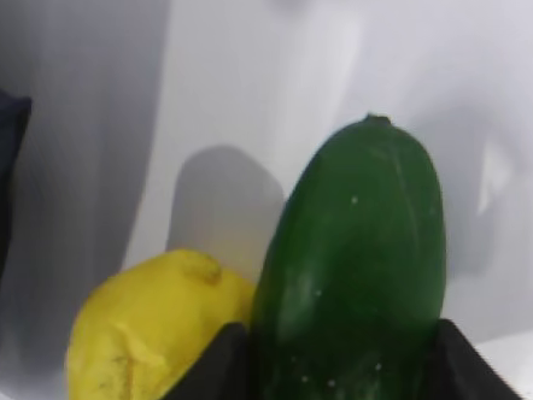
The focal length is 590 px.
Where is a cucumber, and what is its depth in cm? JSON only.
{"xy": [351, 319], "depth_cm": 10.3}
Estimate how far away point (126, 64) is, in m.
0.168
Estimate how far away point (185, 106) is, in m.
0.162
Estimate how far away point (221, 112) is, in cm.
15.6
